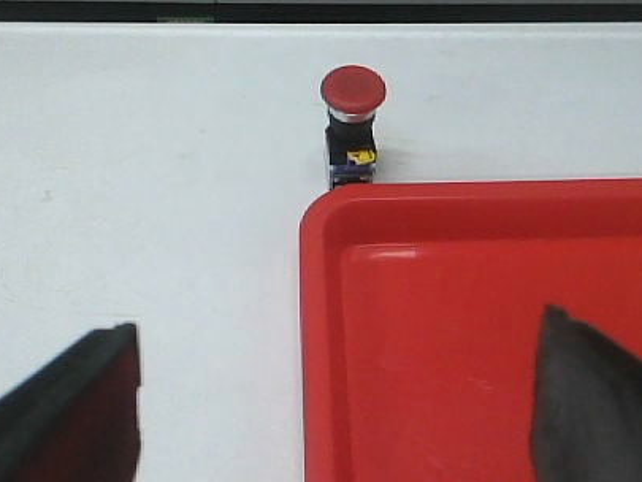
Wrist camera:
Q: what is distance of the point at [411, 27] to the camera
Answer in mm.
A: roughly 600 millimetres
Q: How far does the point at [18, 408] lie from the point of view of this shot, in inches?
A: roughly 3.4 inches
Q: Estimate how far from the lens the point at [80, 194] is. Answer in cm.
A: roughly 49.3 centimetres
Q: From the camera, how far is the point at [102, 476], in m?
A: roughly 0.099 metres
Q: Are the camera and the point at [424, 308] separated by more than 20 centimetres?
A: yes
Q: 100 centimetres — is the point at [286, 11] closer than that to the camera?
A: yes
